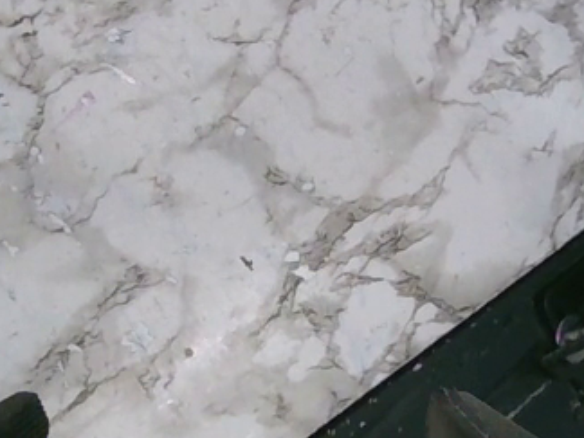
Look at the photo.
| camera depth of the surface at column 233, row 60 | 398mm |
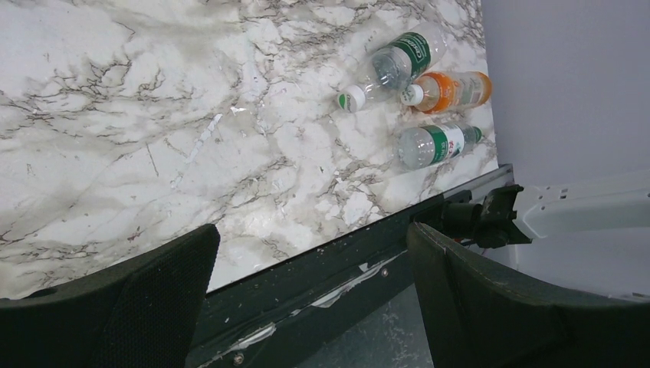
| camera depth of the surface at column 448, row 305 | 103mm |
